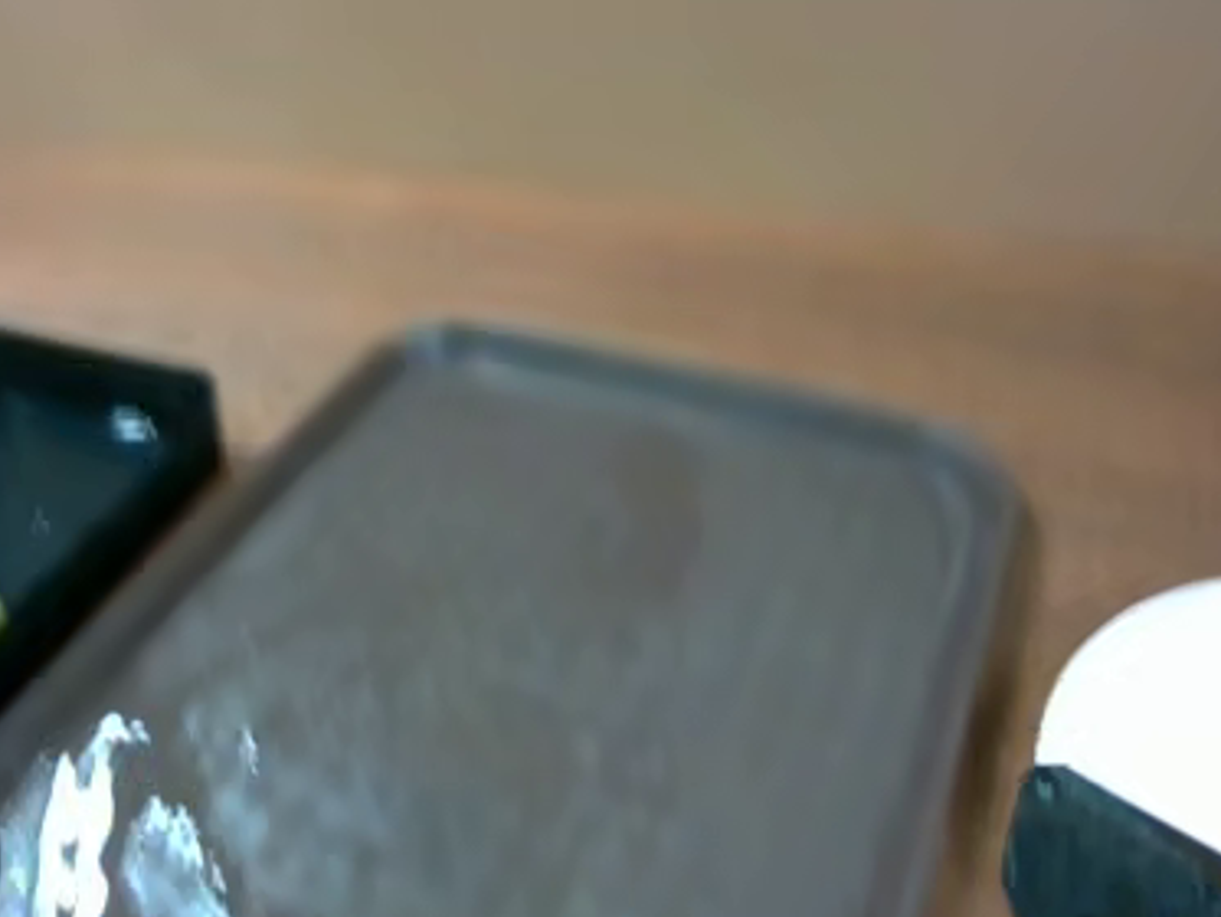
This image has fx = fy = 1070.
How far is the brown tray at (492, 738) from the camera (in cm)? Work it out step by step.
Real size ≈ 33.4 cm
Opposite edges: (47, 671), (977, 671)
Apparent size = 977 - 47 = 930 px
Depth = focal length × real size / apparent size = 1070 × 33.4 / 930 = 38.4 cm
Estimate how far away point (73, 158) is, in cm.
80.5
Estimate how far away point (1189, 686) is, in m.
0.328
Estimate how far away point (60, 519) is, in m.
0.478
